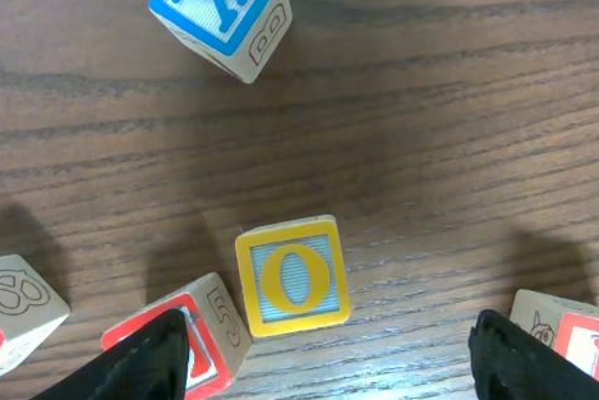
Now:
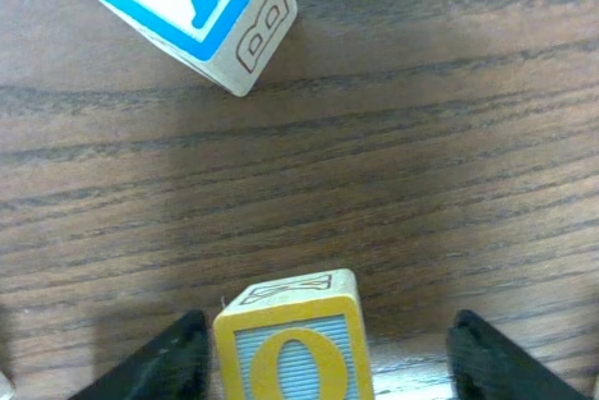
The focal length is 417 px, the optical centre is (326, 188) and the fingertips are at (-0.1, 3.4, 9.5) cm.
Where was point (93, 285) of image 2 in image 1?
[133, 229]
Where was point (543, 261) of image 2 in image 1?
[476, 208]
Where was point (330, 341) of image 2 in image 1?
[317, 254]
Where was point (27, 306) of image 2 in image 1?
[81, 246]
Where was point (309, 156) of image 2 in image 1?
[301, 130]
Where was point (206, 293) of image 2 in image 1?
[222, 235]
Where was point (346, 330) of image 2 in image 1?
[329, 245]
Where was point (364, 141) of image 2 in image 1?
[343, 118]
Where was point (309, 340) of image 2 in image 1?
[303, 253]
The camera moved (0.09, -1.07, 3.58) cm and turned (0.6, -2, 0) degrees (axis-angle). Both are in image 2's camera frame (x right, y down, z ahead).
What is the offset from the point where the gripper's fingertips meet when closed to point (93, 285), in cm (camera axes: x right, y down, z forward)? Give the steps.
In image 1: (133, 229)
Lens distortion: small
Without the rotation = (133, 229) rotated by (-0.6, 2, 0) degrees = (150, 233)
Disparity in x = 150 - 93 = 57 px
Pixels from centre = 150 - 326 = -176 px
Depth = (focal length * move right - pixels from centre * move ahead) / disparity = (417 * 0.09 - (-176) * 3.58) / 57 = (37.53 - (-630.08)) / 57 = 667.61 / 57 = 11.7 cm
Right of the camera = (x - centre x) * depth / focal length = (93 - 326) * 11.7 / 417 = -6.5 cm
Down from the camera = (y - centre y) * depth / focal length = (285 - 188) * 11.7 / 417 = 2.7 cm
From the fingertips = (right, down, depth) - fingertips = (-6.5, 2.7, 11.7) - (-0.1, 3.4, 9.5) = (-6.4, -0.7, 2.2) cm
Between the fingers? no
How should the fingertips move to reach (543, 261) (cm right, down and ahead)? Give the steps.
In image 1: (476, 208)
Lens distortion: small
Without the rotation = (476, 208) rotated by (-0.6, 2, 0) degrees = (493, 213)
Disparity in x = 493 - 543 = -50 px
Pixels from centre = 493 - 326 = 167 px
Depth = (focal length * move right - pixels from centre * move ahead) / disparity = (417 * 0.09 - 167 * 3.58) / (-50) = (37.53 - 597.86) / (-50) = -560.33 / (-50) = 11.2 cm
Right of the camera = (x - centre x) * depth / focal length = (543 - 326) * 11.2 / 417 = 5.8 cm
Down from the camera = (y - centre y) * depth / focal length = (261 - 188) * 11.2 / 417 = 2.0 cm
From the fingertips = (right, down, depth) - fingertips = (5.8, 2.0, 11.2) - (-0.1, 3.4, 9.5) = (5.9, -1.4, 1.7) cm
Between the fingers? no
